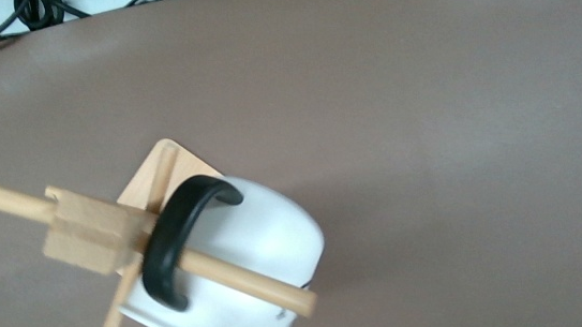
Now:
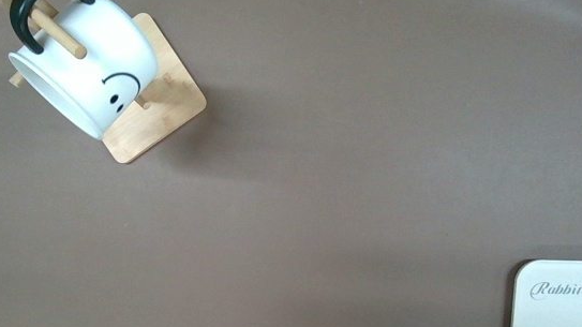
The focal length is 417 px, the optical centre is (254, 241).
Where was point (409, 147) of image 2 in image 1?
[514, 176]
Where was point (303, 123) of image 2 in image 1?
[391, 195]
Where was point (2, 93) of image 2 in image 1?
[20, 296]
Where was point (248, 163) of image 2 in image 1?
[346, 264]
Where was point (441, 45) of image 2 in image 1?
[503, 56]
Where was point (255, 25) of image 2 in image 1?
[296, 106]
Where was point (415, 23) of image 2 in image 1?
[467, 42]
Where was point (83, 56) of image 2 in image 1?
[313, 305]
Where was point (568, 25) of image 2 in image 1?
out of view
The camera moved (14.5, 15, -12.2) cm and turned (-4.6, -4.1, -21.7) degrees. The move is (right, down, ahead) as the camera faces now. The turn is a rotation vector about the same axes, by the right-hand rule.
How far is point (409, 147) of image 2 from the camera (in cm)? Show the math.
Match in image 1: (514, 176)
Lens distortion: small
Corrected for the turn = (514, 176) rotated by (4.6, 4.1, 21.7) degrees = (571, 251)
Disparity in x = 571 - 409 = 162 px
Pixels from centre = 571 - 254 = 317 px
Depth = (focal length * move right - pixels from centre * move ahead) / disparity = (417 * 14.5 - 317 * (-12.2)) / 162 = (6046.5 - (-3867.4)) / 162 = 9913.9 / 162 = 61.2 cm
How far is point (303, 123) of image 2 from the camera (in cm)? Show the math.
Match in image 1: (391, 195)
Lens distortion: small
Corrected for the turn = (391, 195) rotated by (4.6, 4.1, 21.7) degrees = (439, 222)
Disparity in x = 439 - 303 = 136 px
Pixels from centre = 439 - 254 = 185 px
Depth = (focal length * move right - pixels from centre * move ahead) / disparity = (417 * 14.5 - 185 * (-12.2)) / 136 = (6046.5 - (-2257)) / 136 = 8303.5 / 136 = 61.1 cm
